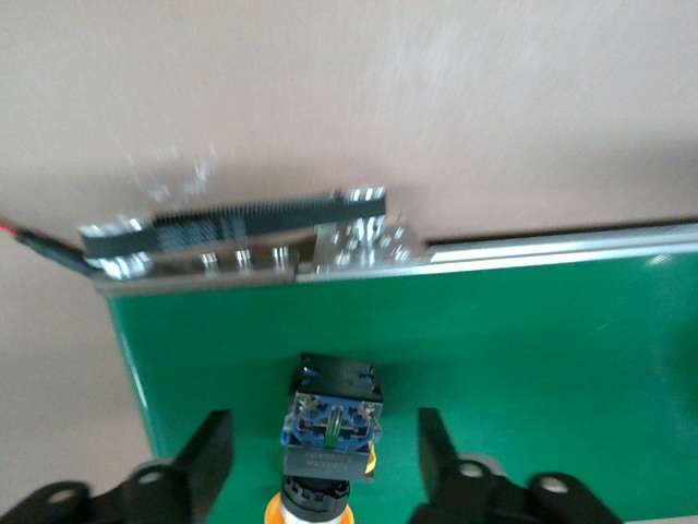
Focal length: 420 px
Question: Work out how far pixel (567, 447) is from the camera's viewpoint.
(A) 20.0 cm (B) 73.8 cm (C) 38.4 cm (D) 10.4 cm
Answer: (A) 20.0 cm

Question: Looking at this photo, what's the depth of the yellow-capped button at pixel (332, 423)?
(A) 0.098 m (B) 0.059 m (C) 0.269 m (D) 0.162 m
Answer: (D) 0.162 m

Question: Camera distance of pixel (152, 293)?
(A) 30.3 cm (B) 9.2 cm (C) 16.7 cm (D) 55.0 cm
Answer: (C) 16.7 cm

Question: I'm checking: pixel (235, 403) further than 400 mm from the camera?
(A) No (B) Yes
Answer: (A) No

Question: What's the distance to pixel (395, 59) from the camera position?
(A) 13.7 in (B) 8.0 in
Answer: (B) 8.0 in

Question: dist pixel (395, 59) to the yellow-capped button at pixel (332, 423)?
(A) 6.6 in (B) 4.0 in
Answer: (A) 6.6 in

